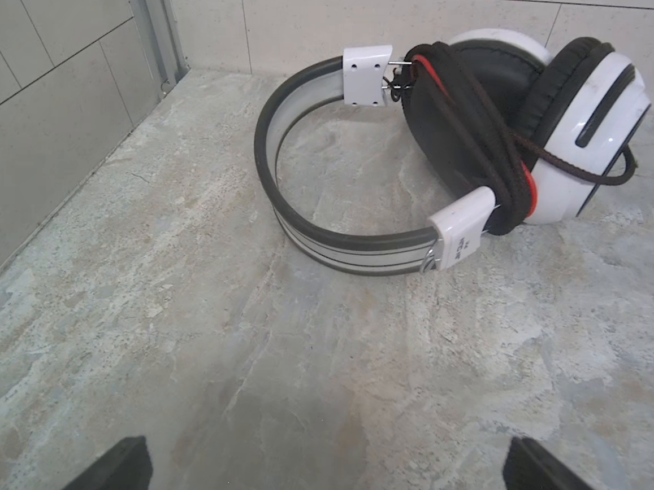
1. Which sits closer to the camera, the surface at (194, 267) or the surface at (371, 348), in this frame? Reply in plain English.
Of the surface at (194, 267) and the surface at (371, 348), nearest the camera position is the surface at (371, 348).
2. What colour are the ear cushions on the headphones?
Black
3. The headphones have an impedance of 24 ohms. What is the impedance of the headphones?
The headphones have an impedance of 24 ohms.
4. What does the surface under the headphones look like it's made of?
It looks like mottled grey stone or stone-effect tile.
5. The surface at (259, 390) is how far from the camera? Reply in plain English.
The distance from the camera to the surface at (259, 390) is 187 millimetres.
6. If you stretched a string from the surface at (102, 438) straight to the spot located at (213, 377), how long would it be? Reply in plain English.
A straight line from the surface at (102, 438) to the spot located at (213, 377) would be 52 millimetres long.
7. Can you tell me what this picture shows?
A pair of white and black headphones with its cable wrapped around it lies on a mottled grey surface near tiled walls, with two dark gripper tips at the bottom edge.
